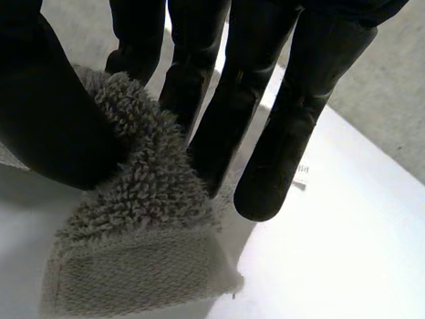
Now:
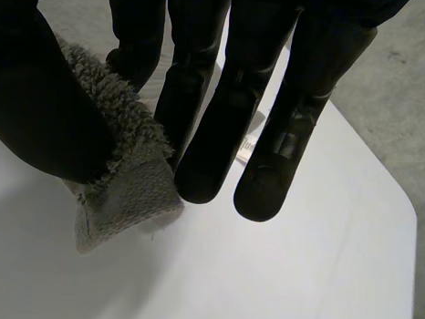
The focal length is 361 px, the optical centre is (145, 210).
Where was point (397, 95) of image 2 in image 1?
out of view
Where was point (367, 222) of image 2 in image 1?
out of view
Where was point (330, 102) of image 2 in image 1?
[397, 164]
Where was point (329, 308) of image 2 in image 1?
out of view
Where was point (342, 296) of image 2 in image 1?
out of view
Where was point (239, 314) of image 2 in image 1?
out of view
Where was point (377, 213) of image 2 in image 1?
out of view
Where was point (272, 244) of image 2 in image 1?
out of view
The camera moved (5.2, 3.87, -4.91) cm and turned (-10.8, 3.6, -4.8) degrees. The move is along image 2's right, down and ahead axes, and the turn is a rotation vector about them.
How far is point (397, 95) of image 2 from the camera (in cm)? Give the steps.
Same point in image 1: out of view, so can't triangulate
Depth by eye ≈ 56.5 cm
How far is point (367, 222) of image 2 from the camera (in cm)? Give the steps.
Same point in image 1: out of view, so can't triangulate
Depth by eye ≈ 45.7 cm
